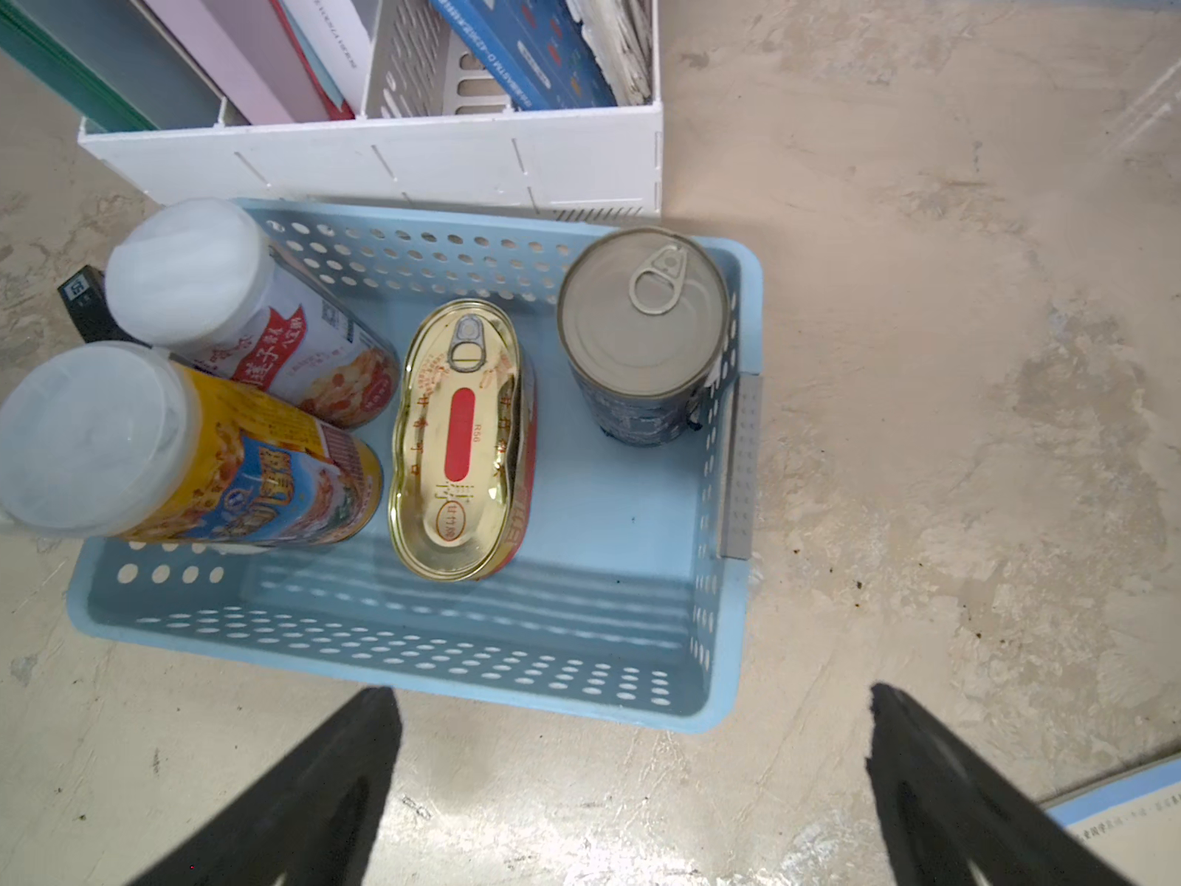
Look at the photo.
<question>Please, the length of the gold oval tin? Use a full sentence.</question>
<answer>In real life, the gold oval tin is about 14.8 cm long.</answer>
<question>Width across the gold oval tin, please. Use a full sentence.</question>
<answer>The estimated width of the gold oval tin is 7.7 cm.</answer>
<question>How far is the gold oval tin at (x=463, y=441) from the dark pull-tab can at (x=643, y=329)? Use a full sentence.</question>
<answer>The dark pull-tab can lies at a distance from the gold oval tin of about 12.3 cm.</answer>
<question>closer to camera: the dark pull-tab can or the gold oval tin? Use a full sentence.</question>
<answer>Between the gold oval tin and the dark pull-tab can, the nearer to the camera turns out to be the dark pull-tab can.</answer>
